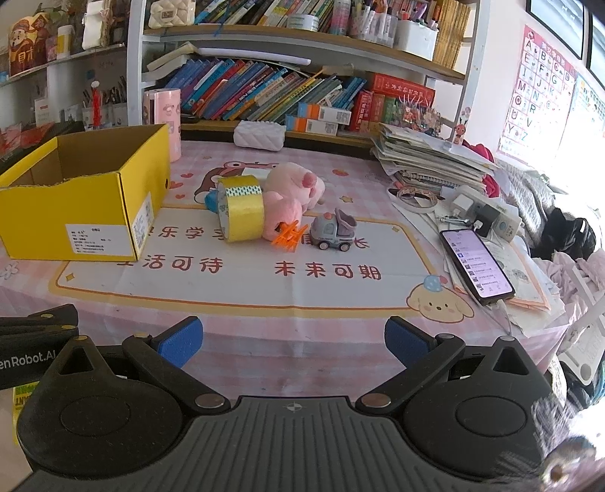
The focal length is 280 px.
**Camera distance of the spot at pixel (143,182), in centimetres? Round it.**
around 32 cm

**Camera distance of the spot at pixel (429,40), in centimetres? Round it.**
around 53 cm

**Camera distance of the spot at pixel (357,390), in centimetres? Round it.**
around 25 cm

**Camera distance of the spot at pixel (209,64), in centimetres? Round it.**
around 65 cm

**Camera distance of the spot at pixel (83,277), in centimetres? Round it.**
around 27 cm

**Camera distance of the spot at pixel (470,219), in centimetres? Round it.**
around 50 cm

